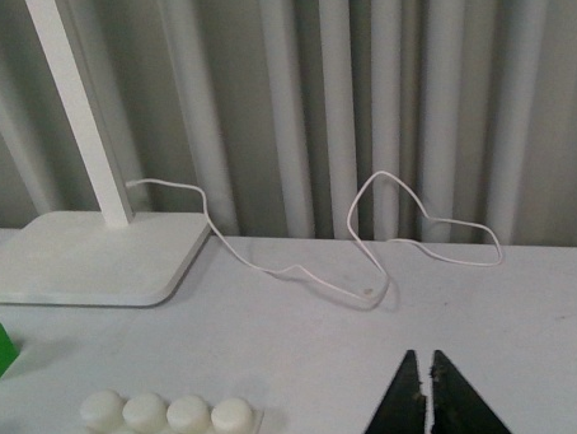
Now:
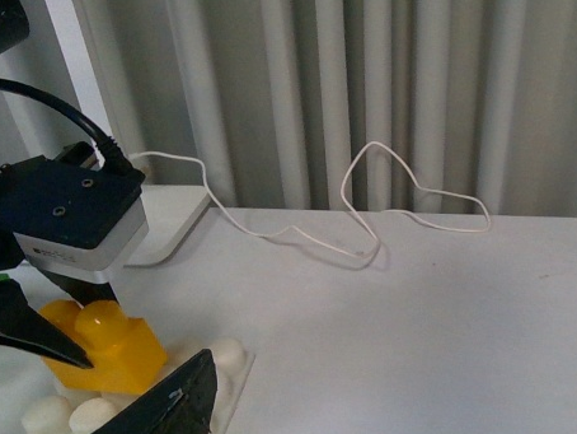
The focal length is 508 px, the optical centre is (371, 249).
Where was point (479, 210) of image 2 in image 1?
[490, 240]
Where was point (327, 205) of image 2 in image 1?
[332, 233]
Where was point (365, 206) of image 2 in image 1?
[371, 235]
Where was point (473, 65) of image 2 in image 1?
[484, 91]
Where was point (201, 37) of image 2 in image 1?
[200, 63]
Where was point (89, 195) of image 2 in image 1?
moved
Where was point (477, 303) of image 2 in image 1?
[492, 350]
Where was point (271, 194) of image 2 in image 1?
[274, 220]
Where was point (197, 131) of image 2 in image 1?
[197, 159]
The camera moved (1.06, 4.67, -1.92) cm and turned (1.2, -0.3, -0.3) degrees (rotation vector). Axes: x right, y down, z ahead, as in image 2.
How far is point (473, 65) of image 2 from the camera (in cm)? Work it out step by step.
In image 1: (484, 91)
Lens distortion: small
With the camera's turn undone = (484, 91) rotated by (-1.2, 0.3, 0.3) degrees = (487, 103)
Shift in y = 103 − 65 = 38 px
Pixels from centre = 103 − 249 = -146 px
Depth = (focal length × move down − pixels from centre × move ahead) / shift = (508 × 4.67 − (-146) × (-1.92)) / 38 = (2372.36 − 280.32) / 38 = 2092.04 / 38 = 55.1 cm
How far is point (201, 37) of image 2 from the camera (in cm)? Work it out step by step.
In image 1: (200, 63)
Lens distortion: small
With the camera's turn undone = (200, 63) rotated by (-1.2, 0.3, 0.3) degrees = (205, 74)
Shift in y = 74 − 37 = 37 px
Pixels from centre = 74 − 249 = -175 px
Depth = (focal length × move down − pixels from centre × move ahead) / shift = (508 × 4.67 − (-175) × (-1.92)) / 37 = (2372.36 − 336) / 37 = 2036.36 / 37 = 55.0 cm
